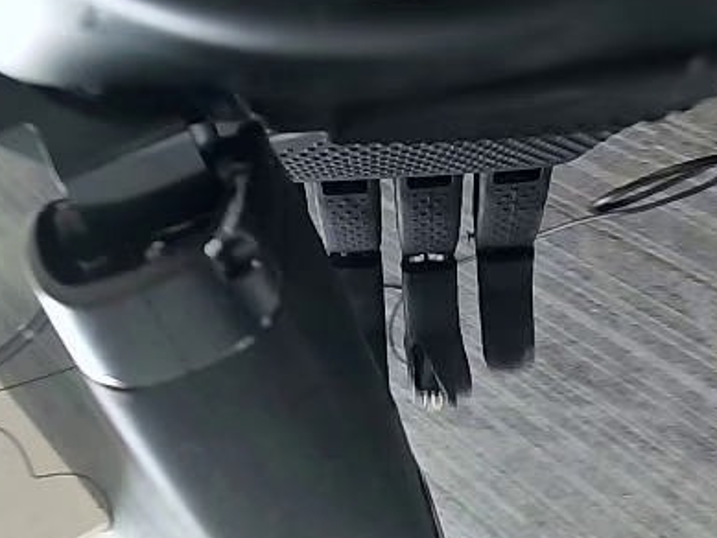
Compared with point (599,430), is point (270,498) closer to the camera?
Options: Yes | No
Yes
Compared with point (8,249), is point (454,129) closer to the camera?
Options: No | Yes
Yes
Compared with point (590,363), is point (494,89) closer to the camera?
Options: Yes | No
Yes
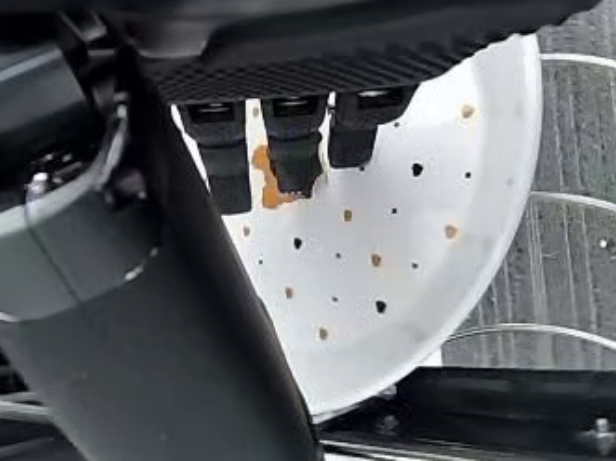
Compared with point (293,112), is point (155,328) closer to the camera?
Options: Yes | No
Yes
